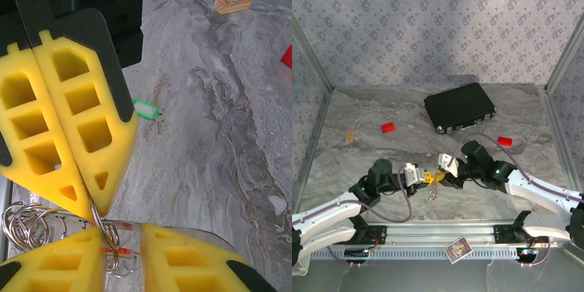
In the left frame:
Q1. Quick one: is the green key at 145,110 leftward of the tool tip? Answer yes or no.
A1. no

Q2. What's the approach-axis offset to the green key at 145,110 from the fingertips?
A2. ~24.5 centimeters

